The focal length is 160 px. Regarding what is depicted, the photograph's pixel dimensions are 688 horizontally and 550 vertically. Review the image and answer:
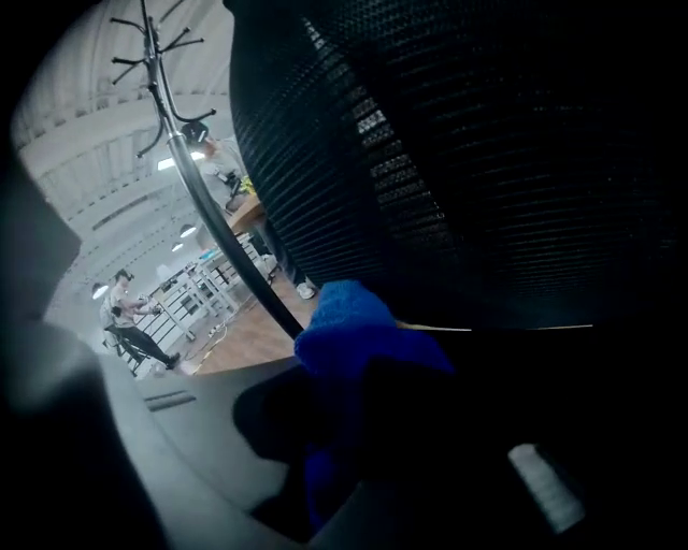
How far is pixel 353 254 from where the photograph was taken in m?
0.093

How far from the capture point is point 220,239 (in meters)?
0.325
